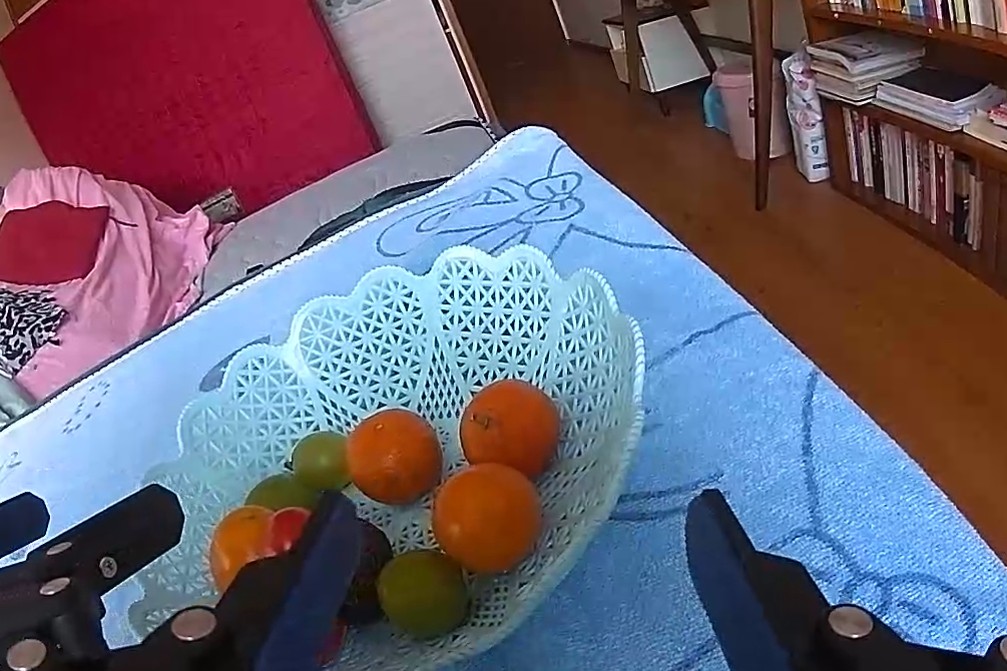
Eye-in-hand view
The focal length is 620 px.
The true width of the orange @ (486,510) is 4 centimetres.
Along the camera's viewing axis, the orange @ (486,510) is 18 centimetres out.
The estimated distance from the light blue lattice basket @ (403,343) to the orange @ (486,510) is 13 centimetres.
